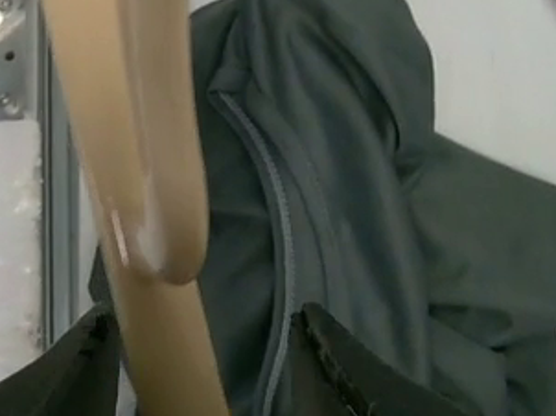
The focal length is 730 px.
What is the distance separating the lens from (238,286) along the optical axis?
0.369 metres

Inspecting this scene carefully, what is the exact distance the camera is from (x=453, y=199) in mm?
382

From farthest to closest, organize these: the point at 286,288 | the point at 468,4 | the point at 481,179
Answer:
the point at 468,4 > the point at 481,179 > the point at 286,288

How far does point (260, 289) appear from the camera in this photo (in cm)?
36.6

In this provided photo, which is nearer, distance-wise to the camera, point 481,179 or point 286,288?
point 286,288

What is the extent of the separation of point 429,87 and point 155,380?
0.975ft

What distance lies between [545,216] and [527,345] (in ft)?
0.225

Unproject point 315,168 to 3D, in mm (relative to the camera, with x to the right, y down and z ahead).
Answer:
(18, -20, 367)

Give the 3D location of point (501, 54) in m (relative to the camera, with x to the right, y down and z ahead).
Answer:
(0.126, -0.087, 0.422)

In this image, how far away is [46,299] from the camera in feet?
1.317

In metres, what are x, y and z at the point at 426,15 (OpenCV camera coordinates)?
(0.085, -0.111, 0.427)

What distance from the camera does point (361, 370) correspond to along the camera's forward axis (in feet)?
0.349

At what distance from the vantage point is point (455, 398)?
0.353 metres

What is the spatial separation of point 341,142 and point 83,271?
164mm

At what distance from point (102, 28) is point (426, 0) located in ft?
1.200

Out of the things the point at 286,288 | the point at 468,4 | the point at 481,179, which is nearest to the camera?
the point at 286,288

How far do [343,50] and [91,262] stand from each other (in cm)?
18.4

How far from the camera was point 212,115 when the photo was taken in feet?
1.246

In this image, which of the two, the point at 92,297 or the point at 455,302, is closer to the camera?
the point at 455,302

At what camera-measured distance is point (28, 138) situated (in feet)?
1.359

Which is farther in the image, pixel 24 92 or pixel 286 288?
pixel 24 92

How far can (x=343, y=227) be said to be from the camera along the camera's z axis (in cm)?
36.6

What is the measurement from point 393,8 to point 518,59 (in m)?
0.104
